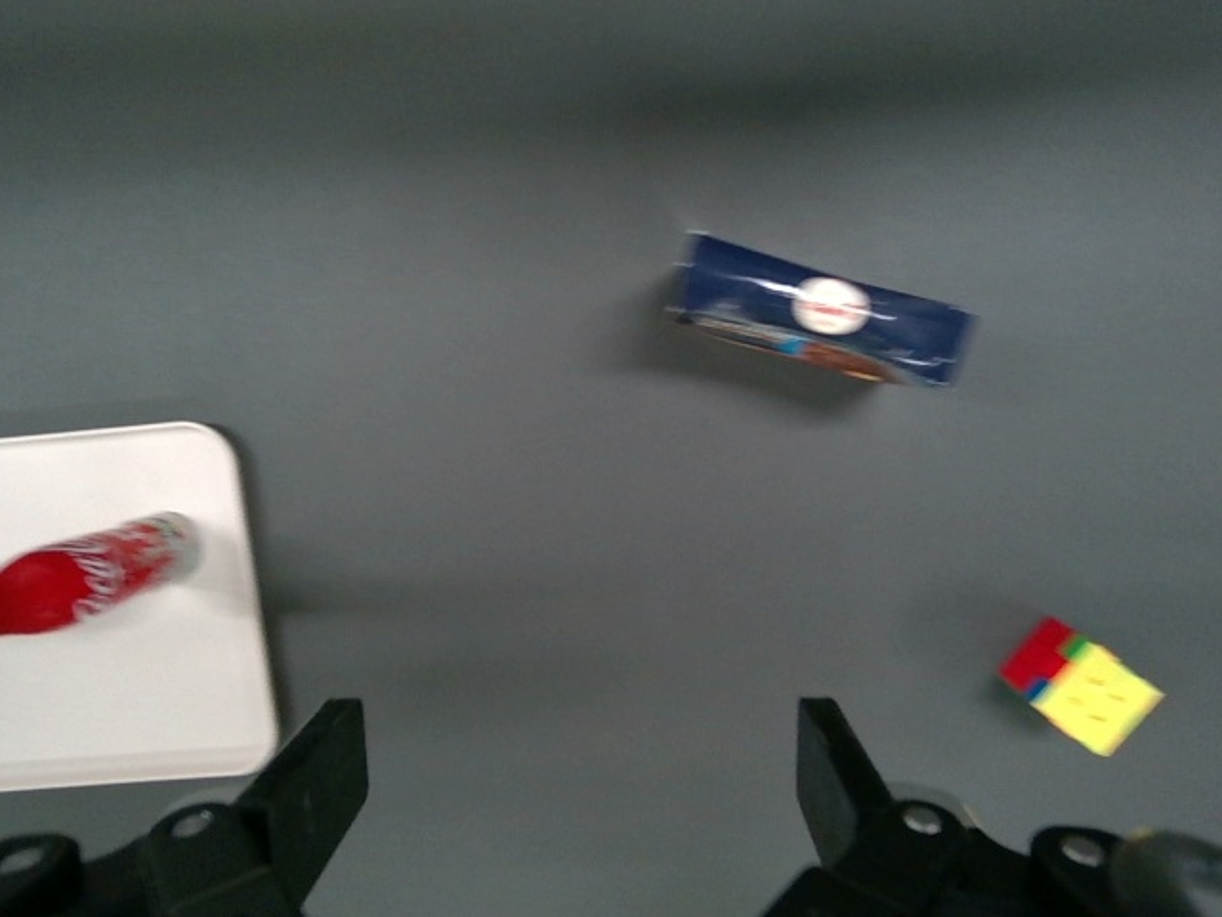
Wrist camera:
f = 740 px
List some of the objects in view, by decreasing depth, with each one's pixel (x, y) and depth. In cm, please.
1. white tray: [168, 682]; 55.0 cm
2. colorful toy cube: [1075, 682]; 47.4 cm
3. red bottle: [52, 587]; 42.1 cm
4. blue snack package: [728, 291]; 38.3 cm

